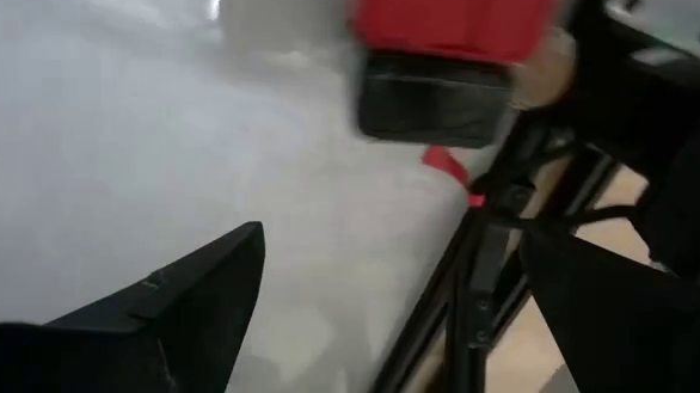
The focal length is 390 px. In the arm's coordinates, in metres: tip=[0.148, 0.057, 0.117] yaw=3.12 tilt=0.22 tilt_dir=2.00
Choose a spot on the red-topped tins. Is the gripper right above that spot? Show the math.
Red-topped tins: pixel (453, 5)
Spot straight below the gripper: (359, 84)
Gap right in the picture ≈ 0.023 m
Gap up in the picture ≈ 0.055 m
Picture right, in the arm's axes = (cos(yaw), sin(yaw)) = (cos(3.12), sin(3.12)) = (-1.000, 0.022)
Picture up, in the arm's axes = (-sin(yaw), cos(yaw)) = (-0.022, -1.000)
Move = gap right × picture right + gap up × picture up = 0.023 × (-1.000, 0.022) + 0.055 × (-0.022, -1.000) = (-0.024, -0.054) m
Goal = tip + move = (0.148, 0.057) + (-0.024, -0.054) = (0.124, 0.003) m
Distance to move = √((-0.024)² + (-0.054)²) = 0.059 m
Lined up (within 0.02 m)? 0.059 ≥ 0.02, so no
